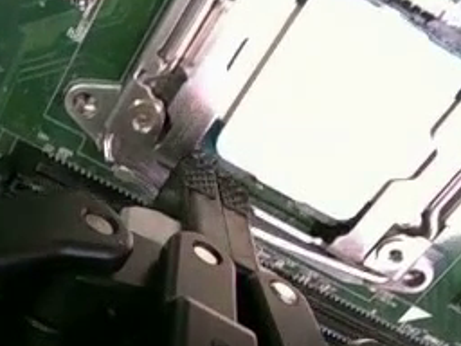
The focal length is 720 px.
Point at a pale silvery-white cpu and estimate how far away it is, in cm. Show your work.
Location: (344, 96)
Edge pixels: (287, 196), (402, 19)
Size in the image = sqrt((402 - 287)**2 + (196 - 19)**2) = 211 px
Real size ~ 4.4 cm
Distance = focal length * real size / size in the image = 720 * 4.4 / 211 = 15.0 cm
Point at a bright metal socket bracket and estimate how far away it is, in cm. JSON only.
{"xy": [166, 62], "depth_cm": 14.9}
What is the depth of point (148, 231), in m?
0.128
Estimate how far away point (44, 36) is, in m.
0.154
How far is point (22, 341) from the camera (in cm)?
10.7
